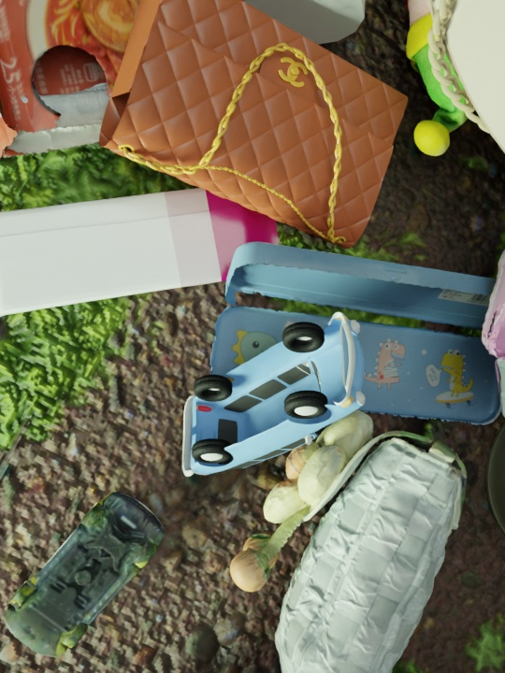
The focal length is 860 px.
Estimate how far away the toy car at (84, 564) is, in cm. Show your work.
Edges: (143, 504), (21, 643)
Real size ≈ 11.4 cm
Size in the image = √((143 − 21)² + (643 − 504)²) = 185 px
Depth = focal length × real size / size in the image = 860 × 11.4 / 185 = 53.0 cm
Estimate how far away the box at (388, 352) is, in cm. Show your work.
Edges: (214, 329), (497, 373)
Real size ≈ 19.3 cm
Size in the image = √((497 − 214)² + (373 − 329)²) = 286 px
Depth = focal length × real size / size in the image = 860 × 19.3 / 286 = 58.0 cm
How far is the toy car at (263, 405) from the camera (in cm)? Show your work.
Edges: (182, 450), (360, 345)
Real size ≈ 12.4 cm
Size in the image = √((360 − 182)² + (450 − 345)²) = 207 px
Depth = focal length × real size / size in the image = 860 × 12.4 / 207 = 51.5 cm
